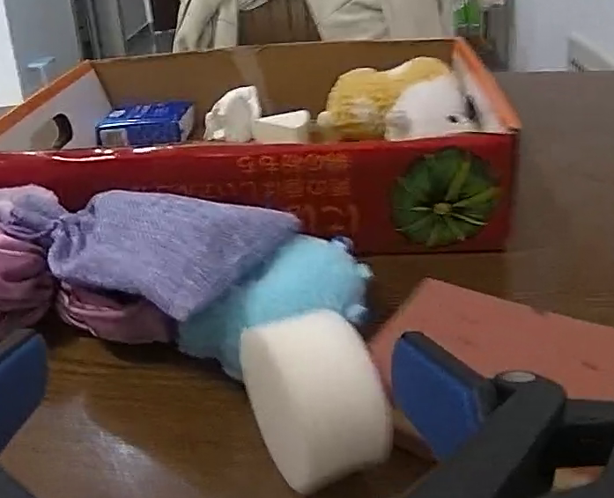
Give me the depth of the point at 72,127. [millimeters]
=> about 496 mm
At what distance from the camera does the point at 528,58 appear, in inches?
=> about 70.8 in
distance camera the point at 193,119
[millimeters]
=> about 550 mm
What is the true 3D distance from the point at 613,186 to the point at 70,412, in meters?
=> about 0.367 m
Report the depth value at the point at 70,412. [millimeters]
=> about 267 mm
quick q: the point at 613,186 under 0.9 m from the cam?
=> yep
